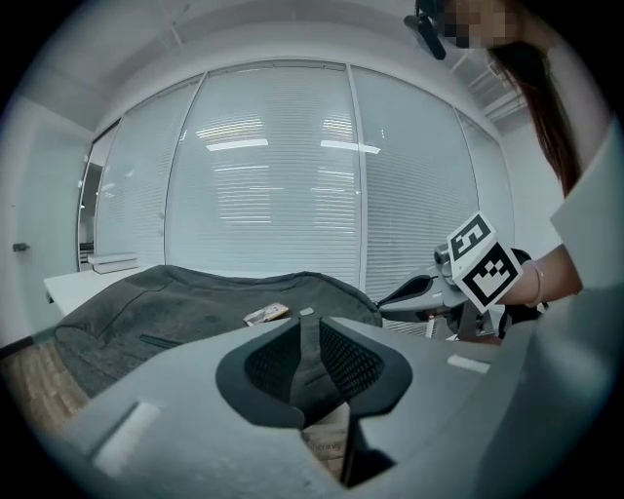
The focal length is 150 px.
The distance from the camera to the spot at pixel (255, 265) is 70.2cm.
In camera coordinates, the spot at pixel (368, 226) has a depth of 72.9cm.
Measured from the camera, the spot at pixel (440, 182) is 76.5cm away.
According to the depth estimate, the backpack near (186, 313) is 16.6cm from the camera.
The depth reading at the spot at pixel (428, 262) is 77.7cm.
